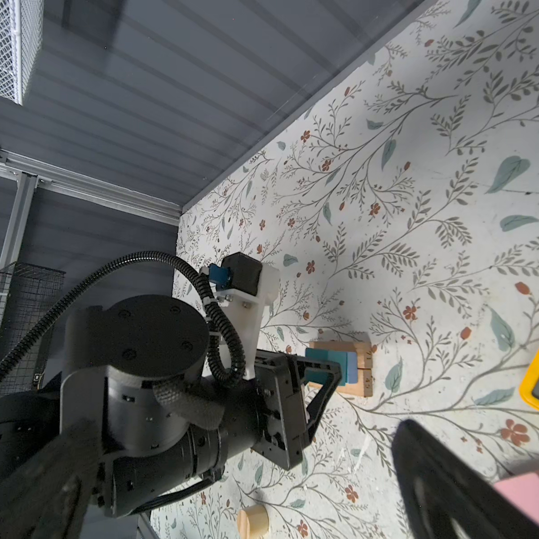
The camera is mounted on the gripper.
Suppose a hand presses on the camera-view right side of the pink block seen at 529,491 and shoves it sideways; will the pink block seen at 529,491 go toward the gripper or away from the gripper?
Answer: toward the gripper
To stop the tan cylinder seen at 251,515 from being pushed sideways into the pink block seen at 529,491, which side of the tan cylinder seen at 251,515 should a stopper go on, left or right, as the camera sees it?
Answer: right
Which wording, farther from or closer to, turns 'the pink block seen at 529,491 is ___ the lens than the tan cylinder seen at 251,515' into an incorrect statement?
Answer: farther from
